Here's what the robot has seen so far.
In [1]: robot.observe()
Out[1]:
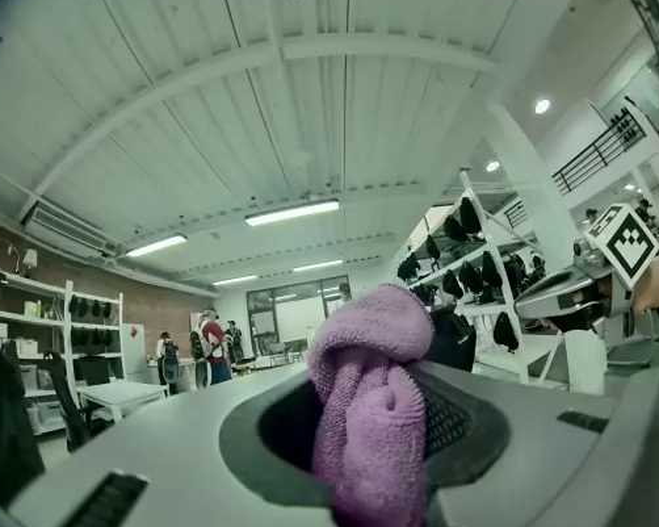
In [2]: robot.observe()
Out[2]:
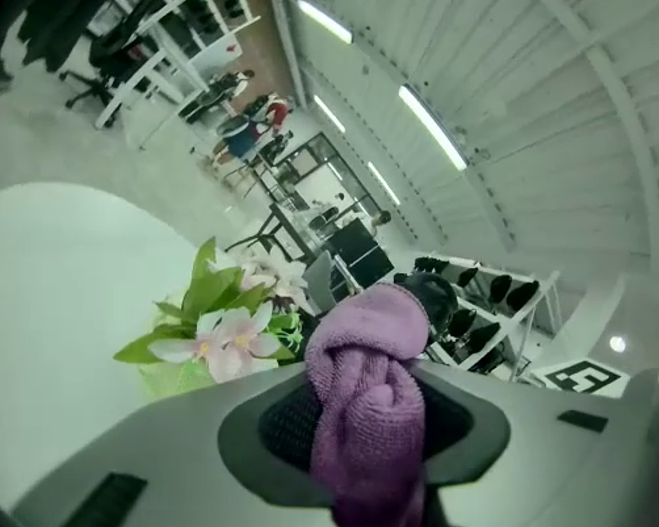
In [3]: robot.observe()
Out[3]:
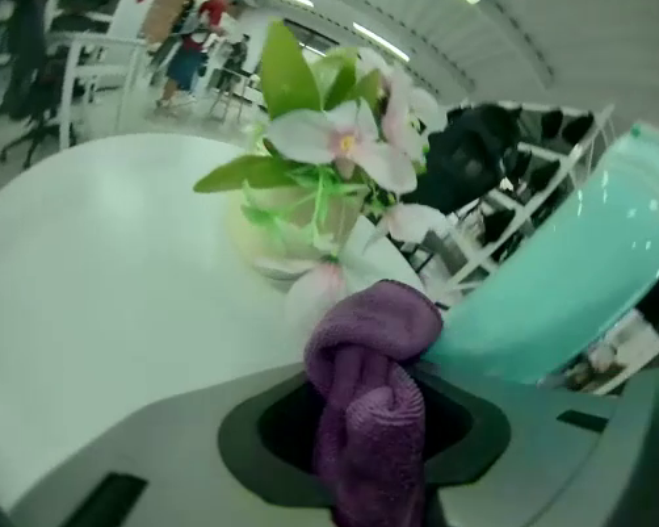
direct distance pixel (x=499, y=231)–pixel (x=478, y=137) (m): 0.75
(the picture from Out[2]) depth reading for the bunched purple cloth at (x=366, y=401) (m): 0.07
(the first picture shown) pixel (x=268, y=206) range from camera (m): 2.78
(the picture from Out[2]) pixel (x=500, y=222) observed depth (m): 2.05
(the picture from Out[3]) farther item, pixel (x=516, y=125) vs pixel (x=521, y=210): pixel (x=521, y=210)
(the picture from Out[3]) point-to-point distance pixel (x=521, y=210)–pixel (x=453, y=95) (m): 4.10
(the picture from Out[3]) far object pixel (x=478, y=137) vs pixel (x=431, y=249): pixel (x=431, y=249)
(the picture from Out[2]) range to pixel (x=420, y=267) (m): 2.50
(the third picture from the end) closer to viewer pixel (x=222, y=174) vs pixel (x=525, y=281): pixel (x=525, y=281)
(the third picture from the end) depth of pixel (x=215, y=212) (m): 2.71
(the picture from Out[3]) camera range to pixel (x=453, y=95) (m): 2.87
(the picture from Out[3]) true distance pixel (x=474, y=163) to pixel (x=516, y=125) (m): 0.22
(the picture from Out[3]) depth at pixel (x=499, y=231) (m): 0.90
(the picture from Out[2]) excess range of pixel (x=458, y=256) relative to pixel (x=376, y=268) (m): 1.32
